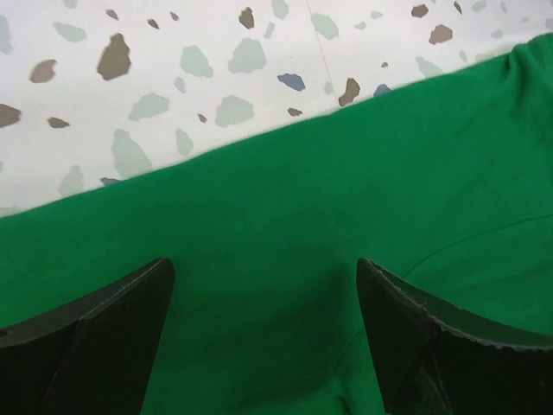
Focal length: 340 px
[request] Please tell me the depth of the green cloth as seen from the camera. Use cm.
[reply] The camera is 19.7 cm from the green cloth.
